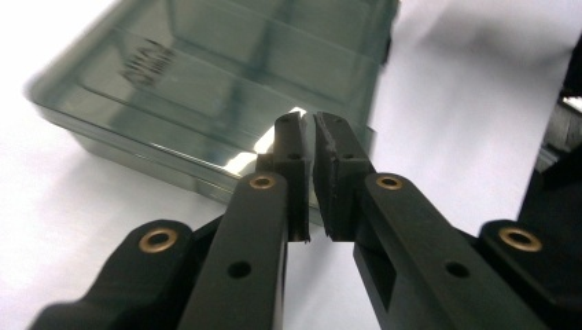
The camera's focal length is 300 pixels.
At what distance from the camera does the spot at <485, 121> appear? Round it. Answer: Approximately 22 cm
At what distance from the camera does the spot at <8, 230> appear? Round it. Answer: Approximately 13 cm
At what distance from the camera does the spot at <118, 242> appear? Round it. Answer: Approximately 14 cm
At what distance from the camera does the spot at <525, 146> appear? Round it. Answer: Approximately 22 cm
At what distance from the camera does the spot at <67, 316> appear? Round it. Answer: Approximately 4 cm
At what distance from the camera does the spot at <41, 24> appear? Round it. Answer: Approximately 18 cm
